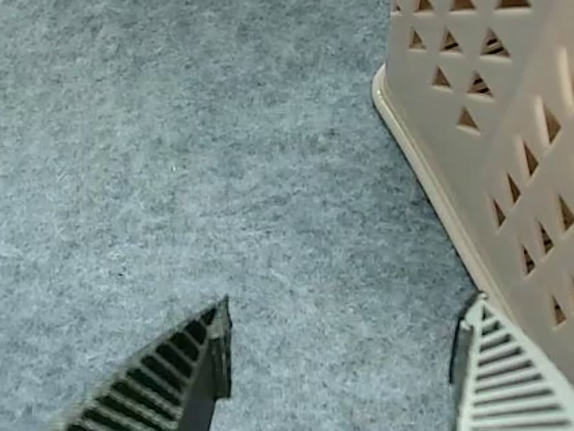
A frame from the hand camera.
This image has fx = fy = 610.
Can you tell how far the basket seen at x=549, y=106 is from the camera?
1: 7.4 cm
2: 12.9 cm
3: 22.5 cm
=> 2
Which one is more distant from the lens: pixel x=266, y=92 or pixel x=435, y=43?
1: pixel x=435, y=43
2: pixel x=266, y=92
=> 2
Which sits in front relative to the camera, pixel x=126, y=350 or pixel x=72, y=95?
1: pixel x=126, y=350
2: pixel x=72, y=95
=> 1
Need to know if pixel x=372, y=381 is further from the camera than pixel x=550, y=197.
1: Yes
2: No
=> 1
